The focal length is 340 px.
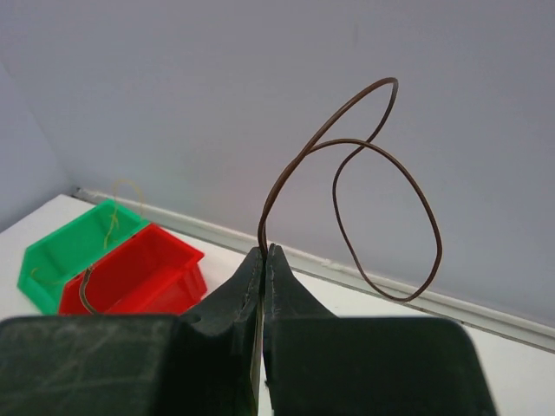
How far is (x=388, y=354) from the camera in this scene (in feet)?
0.10

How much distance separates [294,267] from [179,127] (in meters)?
0.28

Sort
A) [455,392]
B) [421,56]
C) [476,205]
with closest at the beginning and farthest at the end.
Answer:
[455,392]
[421,56]
[476,205]

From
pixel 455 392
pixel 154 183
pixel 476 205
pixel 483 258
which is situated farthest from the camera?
pixel 154 183

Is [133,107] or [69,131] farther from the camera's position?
[69,131]

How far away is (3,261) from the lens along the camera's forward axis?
0.59m

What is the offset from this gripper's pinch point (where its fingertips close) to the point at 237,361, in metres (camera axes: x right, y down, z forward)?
(-0.001, 0.003, -0.098)

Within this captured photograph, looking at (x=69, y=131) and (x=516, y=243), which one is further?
(x=69, y=131)

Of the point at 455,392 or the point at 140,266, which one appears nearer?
the point at 455,392

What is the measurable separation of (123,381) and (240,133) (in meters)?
0.45

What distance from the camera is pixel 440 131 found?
341mm

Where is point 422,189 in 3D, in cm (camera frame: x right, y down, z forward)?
(16.4, -2.4, 39.0)

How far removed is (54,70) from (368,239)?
57.6cm

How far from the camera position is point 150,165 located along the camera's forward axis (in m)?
0.61

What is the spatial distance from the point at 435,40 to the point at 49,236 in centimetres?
56.4

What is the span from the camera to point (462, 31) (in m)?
0.28

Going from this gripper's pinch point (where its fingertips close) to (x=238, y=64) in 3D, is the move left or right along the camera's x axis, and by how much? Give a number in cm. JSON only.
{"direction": "left", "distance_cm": 4.3}

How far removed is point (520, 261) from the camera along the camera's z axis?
0.39 metres

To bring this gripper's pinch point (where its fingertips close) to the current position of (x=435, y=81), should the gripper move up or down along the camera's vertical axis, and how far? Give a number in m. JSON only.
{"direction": "up", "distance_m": 0.139}

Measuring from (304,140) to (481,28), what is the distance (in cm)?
20.9

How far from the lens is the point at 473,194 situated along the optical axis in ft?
1.20

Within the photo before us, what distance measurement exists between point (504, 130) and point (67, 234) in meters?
0.59

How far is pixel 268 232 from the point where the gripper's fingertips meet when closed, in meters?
0.42

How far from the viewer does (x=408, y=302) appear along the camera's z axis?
1.535ft

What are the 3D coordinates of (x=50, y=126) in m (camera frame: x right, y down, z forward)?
(-0.460, -0.170, 0.683)

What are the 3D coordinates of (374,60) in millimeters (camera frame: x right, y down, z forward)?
(92, -145, 328)

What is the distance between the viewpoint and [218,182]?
1.812 ft
